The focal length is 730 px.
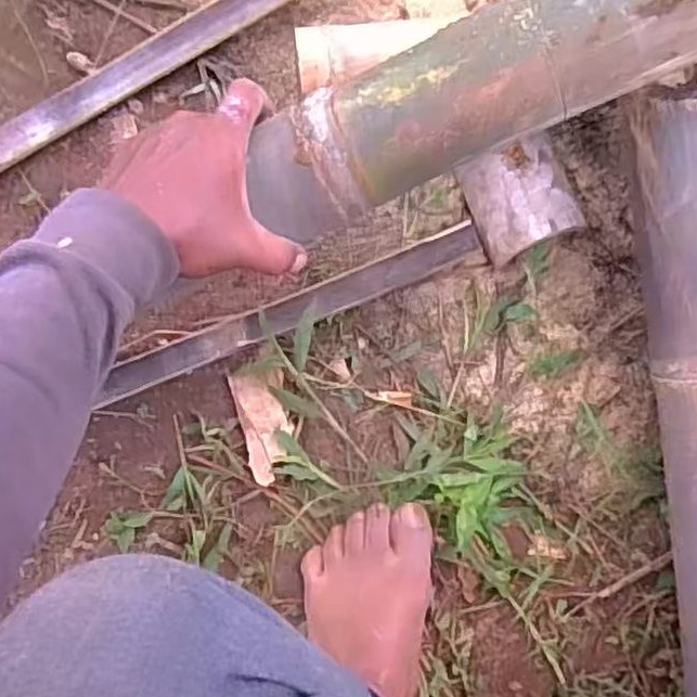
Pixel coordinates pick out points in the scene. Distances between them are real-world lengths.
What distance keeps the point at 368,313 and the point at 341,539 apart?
187 mm

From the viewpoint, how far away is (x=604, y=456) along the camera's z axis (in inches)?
23.02

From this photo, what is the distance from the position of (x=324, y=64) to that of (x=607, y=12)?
19.4 centimetres

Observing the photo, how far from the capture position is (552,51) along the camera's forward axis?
395mm

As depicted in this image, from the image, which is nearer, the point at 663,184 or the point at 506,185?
the point at 663,184

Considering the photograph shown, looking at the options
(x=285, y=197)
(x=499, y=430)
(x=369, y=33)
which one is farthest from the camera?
(x=499, y=430)

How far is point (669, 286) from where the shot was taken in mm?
470

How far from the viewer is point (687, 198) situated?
0.454m

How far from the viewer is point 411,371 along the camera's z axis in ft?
2.001

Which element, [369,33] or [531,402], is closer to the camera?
[369,33]

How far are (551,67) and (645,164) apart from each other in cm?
11.0

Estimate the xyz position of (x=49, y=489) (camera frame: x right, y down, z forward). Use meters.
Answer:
(-0.146, 0.069, 0.351)

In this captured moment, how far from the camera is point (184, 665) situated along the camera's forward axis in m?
0.227

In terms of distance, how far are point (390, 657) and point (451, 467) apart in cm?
14.6

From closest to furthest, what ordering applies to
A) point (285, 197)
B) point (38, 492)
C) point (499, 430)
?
point (38, 492) < point (285, 197) < point (499, 430)

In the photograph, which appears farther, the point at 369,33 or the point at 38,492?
the point at 369,33

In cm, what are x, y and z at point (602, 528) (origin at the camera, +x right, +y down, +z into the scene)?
(19.6, 14.0, 57.5)

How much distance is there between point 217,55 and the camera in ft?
2.155

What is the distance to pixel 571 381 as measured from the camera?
1.945ft

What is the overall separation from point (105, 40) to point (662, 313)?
1.744 feet

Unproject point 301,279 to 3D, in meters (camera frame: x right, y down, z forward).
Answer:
(-0.041, -0.059, 0.626)

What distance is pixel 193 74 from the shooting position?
0.661 metres

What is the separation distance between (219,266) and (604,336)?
0.329 metres
